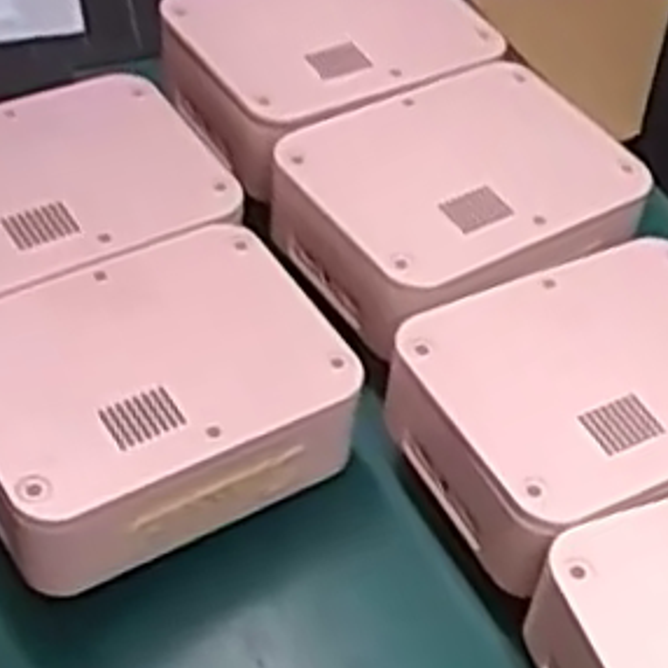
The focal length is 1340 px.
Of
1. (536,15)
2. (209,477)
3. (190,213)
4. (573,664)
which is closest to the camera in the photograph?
(573,664)

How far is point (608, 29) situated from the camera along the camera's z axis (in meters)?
0.700

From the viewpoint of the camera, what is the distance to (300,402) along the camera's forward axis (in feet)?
1.467

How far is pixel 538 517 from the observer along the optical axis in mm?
406

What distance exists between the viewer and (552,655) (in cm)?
40.7

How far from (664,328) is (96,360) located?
197 mm

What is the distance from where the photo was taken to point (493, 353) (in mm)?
454

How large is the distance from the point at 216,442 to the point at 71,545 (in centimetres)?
5.6

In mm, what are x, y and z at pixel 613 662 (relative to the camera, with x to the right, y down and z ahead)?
(80, 94, 378)

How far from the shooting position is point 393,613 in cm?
45.4

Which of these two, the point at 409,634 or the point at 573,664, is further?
the point at 409,634

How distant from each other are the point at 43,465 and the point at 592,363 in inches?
7.25

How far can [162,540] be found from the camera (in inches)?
17.70

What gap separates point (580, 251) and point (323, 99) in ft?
0.406

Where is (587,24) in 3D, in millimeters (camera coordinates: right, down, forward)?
(132, -162, 694)

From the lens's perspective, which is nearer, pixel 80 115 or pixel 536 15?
pixel 80 115

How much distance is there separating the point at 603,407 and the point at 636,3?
1.088 feet

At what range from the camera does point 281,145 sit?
51.3 cm

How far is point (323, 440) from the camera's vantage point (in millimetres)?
467

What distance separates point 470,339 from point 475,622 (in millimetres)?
95

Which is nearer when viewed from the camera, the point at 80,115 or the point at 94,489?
the point at 94,489

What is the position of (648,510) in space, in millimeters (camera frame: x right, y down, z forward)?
(98, 55, 414)

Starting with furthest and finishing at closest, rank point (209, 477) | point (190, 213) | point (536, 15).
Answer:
point (536, 15), point (190, 213), point (209, 477)
